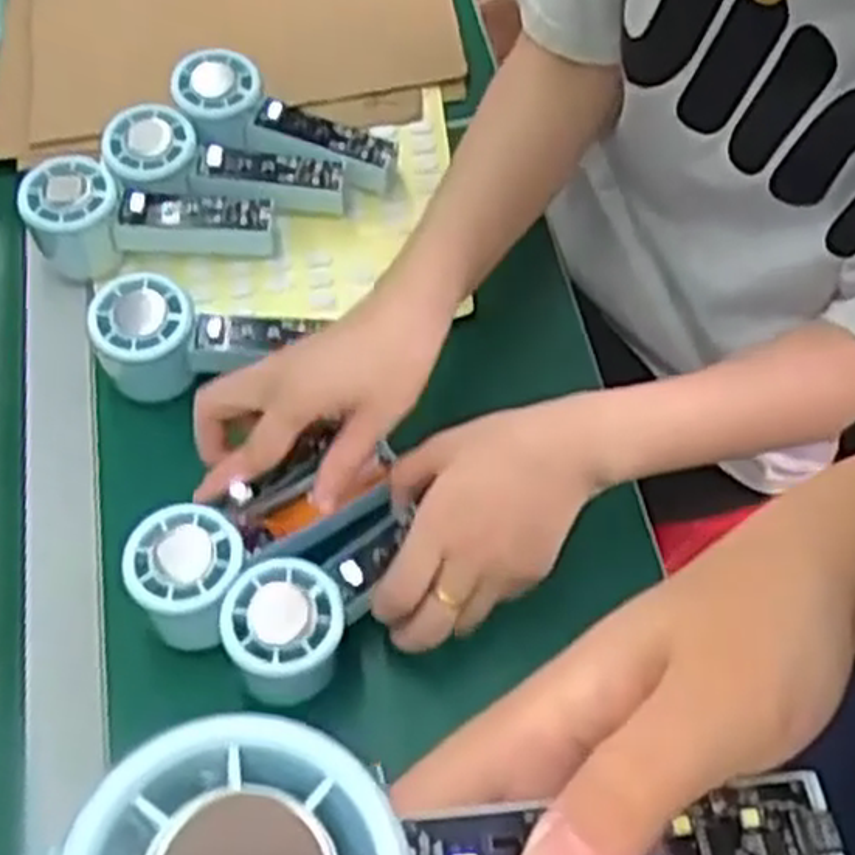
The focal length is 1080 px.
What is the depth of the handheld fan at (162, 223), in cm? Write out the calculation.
Opposite edges: (18, 217), (274, 217)
Physical size ≈ 15.9 cm
Size in pixels = 274 − 18 = 256 px
Distance from the camera = focal length × physical size / size in pixels = 1080 × 15.9 / 256 = 67.1 cm
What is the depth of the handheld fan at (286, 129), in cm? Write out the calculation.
Opposite edges: (170, 82), (396, 151)
Physical size ≈ 15.3 cm
Size in pixels = √((396 − 170)² + (151 − 82)²) = 236 px
Distance from the camera = focal length × physical size / size in pixels = 1080 × 15.3 / 236 = 70.0 cm
